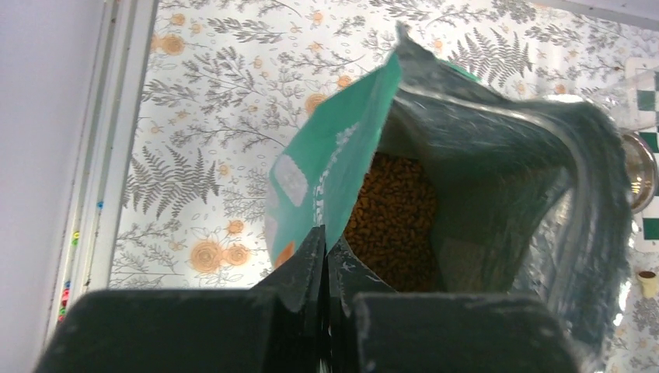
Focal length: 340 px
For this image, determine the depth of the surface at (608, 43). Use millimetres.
574 mm.
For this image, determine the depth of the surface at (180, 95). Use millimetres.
467 mm.
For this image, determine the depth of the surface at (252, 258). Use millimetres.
467 mm.
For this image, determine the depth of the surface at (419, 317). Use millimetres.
32 mm.
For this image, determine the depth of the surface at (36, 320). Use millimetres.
442 mm.
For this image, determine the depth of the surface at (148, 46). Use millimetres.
469 mm.
